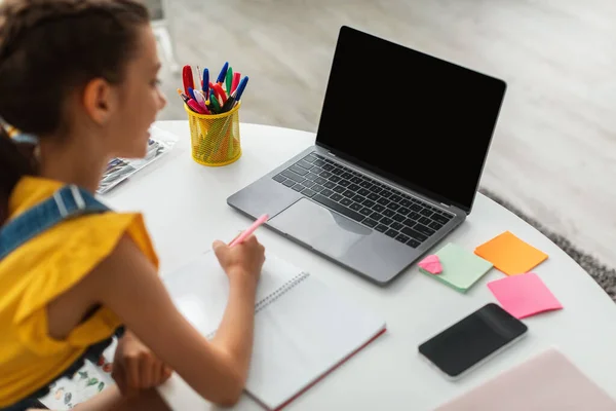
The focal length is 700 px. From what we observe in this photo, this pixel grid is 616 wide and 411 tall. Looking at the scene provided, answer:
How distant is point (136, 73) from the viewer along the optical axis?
2.74ft

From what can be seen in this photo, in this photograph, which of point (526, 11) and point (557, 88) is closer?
point (557, 88)

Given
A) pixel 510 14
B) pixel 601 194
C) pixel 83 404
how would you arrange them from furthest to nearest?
pixel 510 14, pixel 601 194, pixel 83 404

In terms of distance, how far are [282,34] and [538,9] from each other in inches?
49.2

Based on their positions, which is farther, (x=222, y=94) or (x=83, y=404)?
(x=222, y=94)

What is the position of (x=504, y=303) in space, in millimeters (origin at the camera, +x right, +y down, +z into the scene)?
(282, 140, 998)

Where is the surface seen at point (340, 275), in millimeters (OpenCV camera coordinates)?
(49, 107, 1056)

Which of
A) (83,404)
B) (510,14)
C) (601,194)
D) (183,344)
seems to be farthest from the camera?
(510,14)

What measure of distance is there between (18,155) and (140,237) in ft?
0.59

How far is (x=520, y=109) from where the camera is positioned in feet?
8.70

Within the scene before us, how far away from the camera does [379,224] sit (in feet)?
3.78

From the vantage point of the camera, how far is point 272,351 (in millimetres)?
927

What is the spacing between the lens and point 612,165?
2.38m

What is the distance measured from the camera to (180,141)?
136cm

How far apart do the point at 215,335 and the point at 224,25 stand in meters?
2.59

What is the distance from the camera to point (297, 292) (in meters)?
1.02

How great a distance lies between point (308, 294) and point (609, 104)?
2.11 m

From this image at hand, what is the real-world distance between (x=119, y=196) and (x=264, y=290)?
0.35 m

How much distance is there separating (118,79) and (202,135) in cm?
46

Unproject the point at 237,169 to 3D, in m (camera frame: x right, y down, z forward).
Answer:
(-0.13, -0.07, 1.29)

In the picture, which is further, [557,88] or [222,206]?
[557,88]

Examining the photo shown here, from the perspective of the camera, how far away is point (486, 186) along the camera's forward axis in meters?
2.28

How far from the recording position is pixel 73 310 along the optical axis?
80 centimetres
